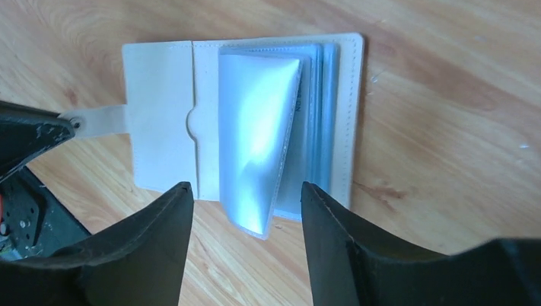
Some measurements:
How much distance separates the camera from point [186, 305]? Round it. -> 10 in.
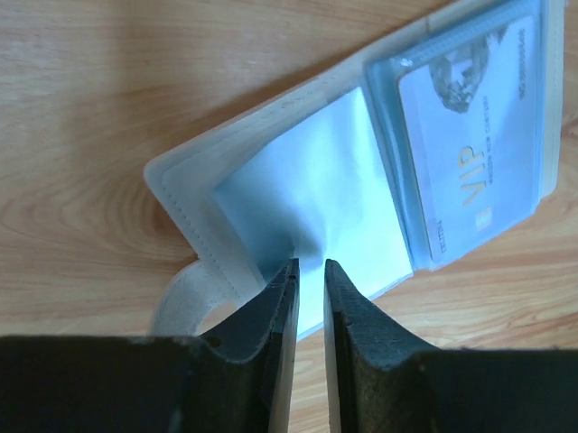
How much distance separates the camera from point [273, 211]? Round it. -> 5 in.
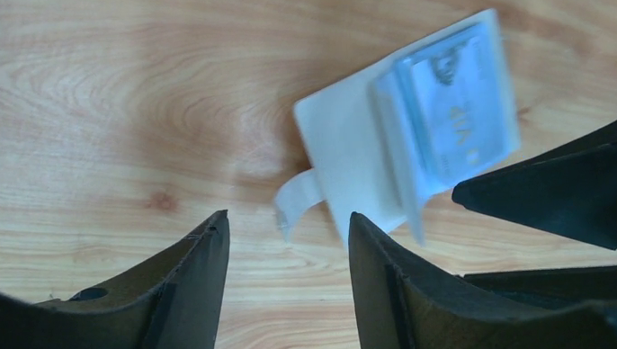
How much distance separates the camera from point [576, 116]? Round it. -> 13 in.
